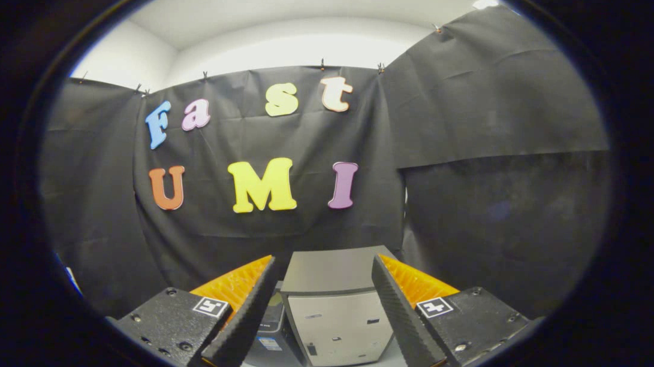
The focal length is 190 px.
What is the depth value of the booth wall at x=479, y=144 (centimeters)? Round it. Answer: 50 cm.
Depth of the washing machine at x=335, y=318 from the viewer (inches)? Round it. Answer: 17 in.
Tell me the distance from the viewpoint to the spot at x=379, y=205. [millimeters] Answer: 1026 mm.
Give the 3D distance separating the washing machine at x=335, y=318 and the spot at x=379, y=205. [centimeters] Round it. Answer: 72 cm.
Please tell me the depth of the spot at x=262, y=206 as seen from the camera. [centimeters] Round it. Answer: 98 cm.
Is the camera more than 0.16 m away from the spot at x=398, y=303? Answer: Nope.
